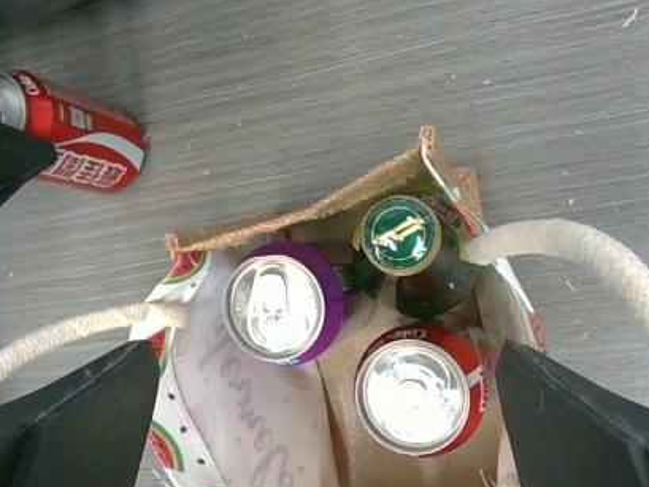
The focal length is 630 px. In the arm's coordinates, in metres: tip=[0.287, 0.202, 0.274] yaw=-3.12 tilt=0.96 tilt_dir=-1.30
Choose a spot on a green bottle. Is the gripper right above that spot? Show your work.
Green bottle: at (411, 267)
Where the gripper would land: (437, 333)
Gap right in the image: about 0.006 m (as if seen from straight overhead; perspective puts the point's pixel left of the landing spot)
Gap up in the image: about 0.026 m
Image right, in the arm's axes = (cos(yaw), sin(yaw)) = (cos(-3.12), sin(-3.12)) = (-1.000, -0.022)
Image up, in the arm's axes = (-sin(yaw), cos(yaw)) = (0.022, -1.000)
Move = gap right * image right + gap up * image up = 0.006 * (-1.000, -0.022) + 0.026 * (0.022, -1.000) = (-0.005, -0.026) m
Target = tip + move = (0.287, 0.202) + (-0.005, -0.026) = (0.282, 0.176) m
Distance to move = sqrt((-0.005)^2 + (-0.026)^2) = 0.026 m
Lined up (within 0.02 m)? 0.026 >= 0.02, so no
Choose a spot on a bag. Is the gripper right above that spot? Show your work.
Bag: at (276, 473)
Where the gripper would land: (437, 333)
Gap right in the image: about -0.096 m
Gap up in the image: about -0.080 m
Image right, in the arm's axes = (cos(yaw), sin(yaw)) = (cos(-3.12), sin(-3.12)) = (-1.000, -0.022)
Image up, in the arm's axes = (-sin(yaw), cos(yaw)) = (0.022, -1.000)
Move = gap right * image right + gap up * image up = -0.096 * (-1.000, -0.022) + (-0.080) * (0.022, -1.000) = (0.094, 0.082) m
Target = tip + move = (0.287, 0.202) + (0.094, 0.082) = (0.381, 0.284) m
Distance to move = sqrt(0.094^2 + 0.082^2) = 0.125 m
Lined up (within 0.02 m)? 0.125 >= 0.02, so no
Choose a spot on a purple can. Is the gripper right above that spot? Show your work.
Purple can: at (284, 299)
Where the gripper would land: (437, 333)
Gap right in the image: about -0.074 m
Gap up in the image: about 0.017 m
Image right, in the arm's axes = (cos(yaw), sin(yaw)) = (cos(-3.12), sin(-3.12)) = (-1.000, -0.022)
Image up, in the arm's axes = (-sin(yaw), cos(yaw)) = (0.022, -1.000)
Move = gap right * image right + gap up * image up = -0.074 * (-1.000, -0.022) + 0.017 * (0.022, -1.000) = (0.074, -0.015) m
Target = tip + move = (0.287, 0.202) + (0.074, -0.015) = (0.361, 0.187) m
Distance to move = sqrt(0.074^2 + (-0.015)^2) = 0.076 m
Lined up (within 0.02 m)? 0.076 >= 0.02, so no
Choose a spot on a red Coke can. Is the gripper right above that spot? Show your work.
Red Coke can: at (97, 140)
Where the gripper would land: (437, 333)
Gap right in the image: about -0.230 m
Gap up in the image: about 0.124 m
Image right, in the arm's axes = (cos(yaw), sin(yaw)) = (cos(-3.12), sin(-3.12)) = (-1.000, -0.022)
Image up, in the arm's axes = (-sin(yaw), cos(yaw)) = (0.022, -1.000)
Move = gap right * image right + gap up * image up = -0.230 * (-1.000, -0.022) + 0.124 * (0.022, -1.000) = (0.233, -0.119) m
Target = tip + move = (0.287, 0.202) + (0.233, -0.119) = (0.520, 0.083) m
Distance to move = sqrt(0.233^2 + (-0.119)^2) = 0.262 m
Lined up (within 0.02 m)? 0.262 >= 0.02, so no
